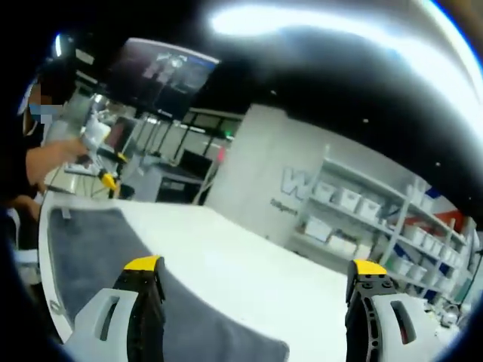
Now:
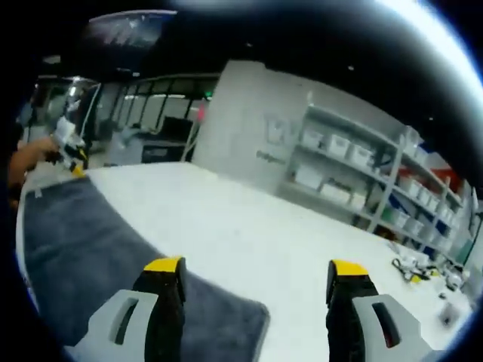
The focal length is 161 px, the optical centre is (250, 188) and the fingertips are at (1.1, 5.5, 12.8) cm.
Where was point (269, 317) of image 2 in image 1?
[289, 352]
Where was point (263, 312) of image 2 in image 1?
[284, 347]
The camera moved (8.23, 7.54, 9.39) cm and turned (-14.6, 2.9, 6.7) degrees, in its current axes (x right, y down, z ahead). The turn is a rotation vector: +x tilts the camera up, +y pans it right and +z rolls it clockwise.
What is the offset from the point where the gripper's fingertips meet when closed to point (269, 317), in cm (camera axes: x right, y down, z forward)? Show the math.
Match in image 1: (289, 352)
Lens distortion: too large to triangulate
Depth by eye ~ 19.7 cm
Right of the camera ~ 3.2 cm
Down from the camera ~ 21.2 cm
Offset = (right, down, depth) - fingertips = (3.2, 21.2, 19.7) - (1.1, 5.5, 12.8) = (2.1, 15.7, 6.9) cm
If I closed now, would that point be between the fingertips? no
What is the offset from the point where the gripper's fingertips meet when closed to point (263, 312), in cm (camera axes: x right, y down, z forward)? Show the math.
Match in image 1: (284, 347)
Lens distortion: too large to triangulate
Depth by eye ~ 21.3 cm
Right of the camera ~ 2.2 cm
Down from the camera ~ 21.2 cm
Offset = (right, down, depth) - fingertips = (2.2, 21.2, 21.3) - (1.1, 5.5, 12.8) = (1.1, 15.7, 8.5) cm
If I closed now, would that point be between the fingertips? no
